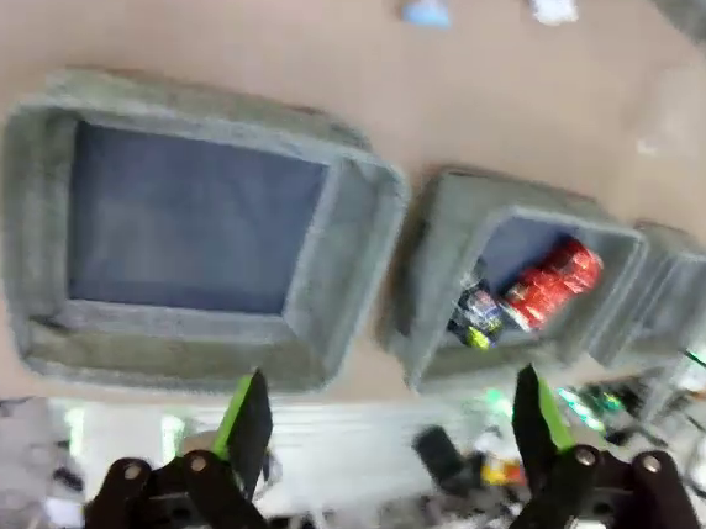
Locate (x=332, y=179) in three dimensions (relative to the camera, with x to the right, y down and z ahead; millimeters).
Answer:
(-17, -72, 373)

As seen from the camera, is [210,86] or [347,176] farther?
[347,176]

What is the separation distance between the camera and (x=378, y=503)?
39.42 inches

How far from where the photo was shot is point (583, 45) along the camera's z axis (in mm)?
395

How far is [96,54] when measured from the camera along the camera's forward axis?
26.3cm

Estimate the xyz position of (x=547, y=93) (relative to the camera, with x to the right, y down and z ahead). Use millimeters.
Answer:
(201, -179, 412)

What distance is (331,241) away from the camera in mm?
400

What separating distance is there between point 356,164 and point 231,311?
7.04 inches

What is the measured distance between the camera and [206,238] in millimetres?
365

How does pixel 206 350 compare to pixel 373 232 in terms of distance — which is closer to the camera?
pixel 373 232

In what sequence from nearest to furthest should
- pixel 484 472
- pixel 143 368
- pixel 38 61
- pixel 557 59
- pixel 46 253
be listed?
pixel 38 61 < pixel 46 253 < pixel 143 368 < pixel 557 59 < pixel 484 472

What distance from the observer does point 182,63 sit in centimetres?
29.2

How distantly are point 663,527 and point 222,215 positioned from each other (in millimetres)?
355

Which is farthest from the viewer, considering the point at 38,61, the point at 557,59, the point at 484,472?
the point at 484,472

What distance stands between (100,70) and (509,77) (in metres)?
0.358

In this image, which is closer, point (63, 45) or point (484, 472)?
point (63, 45)

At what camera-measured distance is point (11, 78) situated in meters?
0.242

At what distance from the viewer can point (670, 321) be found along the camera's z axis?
724 mm

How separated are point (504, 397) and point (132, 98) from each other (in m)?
0.904

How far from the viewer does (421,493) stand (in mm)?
1043

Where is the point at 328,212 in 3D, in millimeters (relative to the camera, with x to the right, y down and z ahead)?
(-21, -45, 388)

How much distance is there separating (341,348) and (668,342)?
722mm

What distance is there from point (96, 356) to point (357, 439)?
1.955 ft
